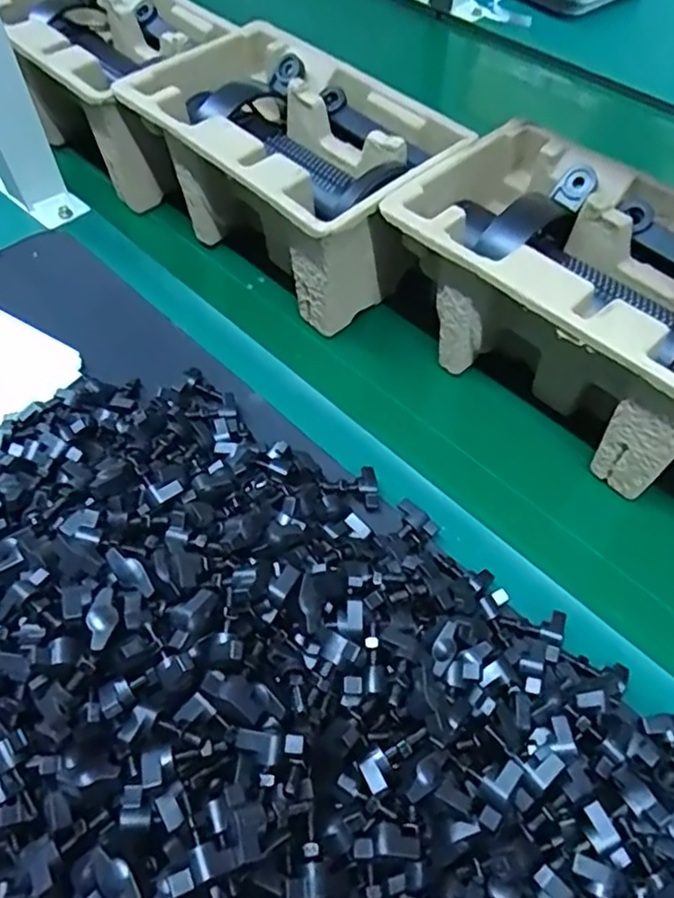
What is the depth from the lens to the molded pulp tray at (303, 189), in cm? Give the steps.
Opposite edges: (116, 97), (410, 255)
Actual size across the line of sight ≈ 24.9 cm
Apparent size = sqrt((410 - 116)^2 + (255 - 97)^2) = 334 px
Focal length ≈ 640 px
Distance from the camera = focal length * actual size / apparent size = 640 * 24.9 / 334 = 47.7 cm
